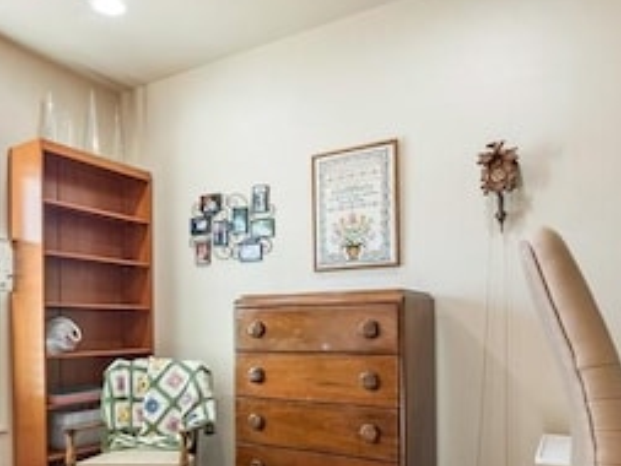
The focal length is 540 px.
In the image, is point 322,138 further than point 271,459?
Yes

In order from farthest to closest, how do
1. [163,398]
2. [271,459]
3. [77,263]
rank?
1. [77,263]
2. [163,398]
3. [271,459]

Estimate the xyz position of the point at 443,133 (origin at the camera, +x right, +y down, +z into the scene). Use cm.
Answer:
(63, -44, 284)

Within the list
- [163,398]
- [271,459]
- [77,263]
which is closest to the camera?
[271,459]

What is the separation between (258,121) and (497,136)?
1.38 m

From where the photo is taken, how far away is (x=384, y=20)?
3102 mm

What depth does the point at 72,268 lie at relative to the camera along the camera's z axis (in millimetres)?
3376

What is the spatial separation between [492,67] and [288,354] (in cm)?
166

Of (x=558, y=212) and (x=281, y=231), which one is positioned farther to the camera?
(x=281, y=231)

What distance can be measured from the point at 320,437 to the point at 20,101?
2.66m

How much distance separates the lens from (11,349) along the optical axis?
9.70 ft

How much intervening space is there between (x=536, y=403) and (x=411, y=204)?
1122 mm

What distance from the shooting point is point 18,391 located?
2.88 m

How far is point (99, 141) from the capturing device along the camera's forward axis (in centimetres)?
376

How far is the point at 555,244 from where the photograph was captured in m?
1.03

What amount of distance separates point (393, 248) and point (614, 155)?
1.01 meters

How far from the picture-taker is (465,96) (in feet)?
9.28

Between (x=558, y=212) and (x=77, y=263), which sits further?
(x=77, y=263)

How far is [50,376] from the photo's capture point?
118 inches

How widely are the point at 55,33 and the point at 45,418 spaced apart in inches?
86.1

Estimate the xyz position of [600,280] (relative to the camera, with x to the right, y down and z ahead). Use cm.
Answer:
(122, 24, 242)

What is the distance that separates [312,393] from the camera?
2344mm

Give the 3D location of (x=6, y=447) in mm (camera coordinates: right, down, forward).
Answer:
(-1787, 1260, 2816)
